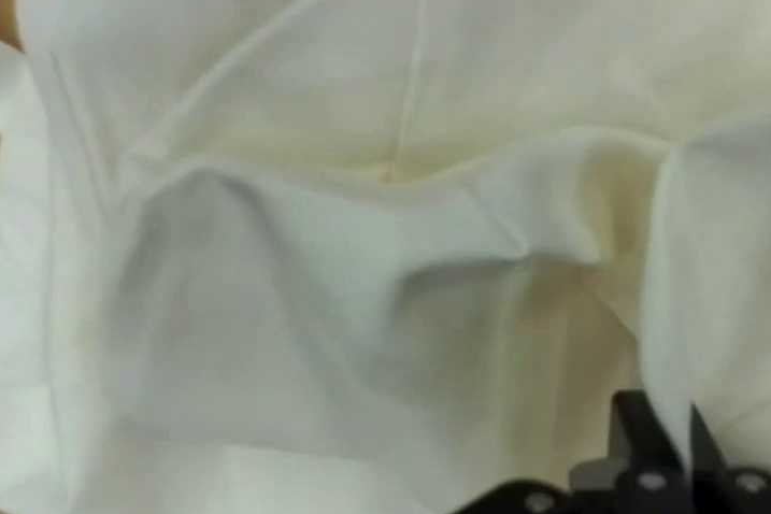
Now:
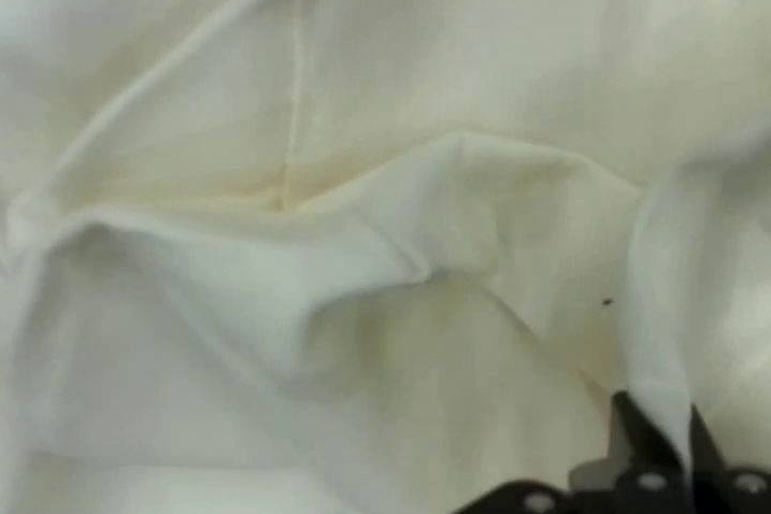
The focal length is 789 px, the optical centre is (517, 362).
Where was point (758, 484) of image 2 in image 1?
on the gripper
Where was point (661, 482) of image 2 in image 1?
on the gripper
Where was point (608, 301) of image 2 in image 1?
out of view
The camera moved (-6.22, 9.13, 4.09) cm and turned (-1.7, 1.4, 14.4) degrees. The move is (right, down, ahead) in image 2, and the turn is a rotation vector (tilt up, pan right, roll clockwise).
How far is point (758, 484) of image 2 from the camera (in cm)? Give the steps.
Same point in image 1: it moves with the camera, so can't triangulate
Estimated depth ≈ 12.6 cm
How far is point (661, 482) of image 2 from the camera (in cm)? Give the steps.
Same point in image 1: it moves with the camera, so can't triangulate
Estimated depth ≈ 12.6 cm
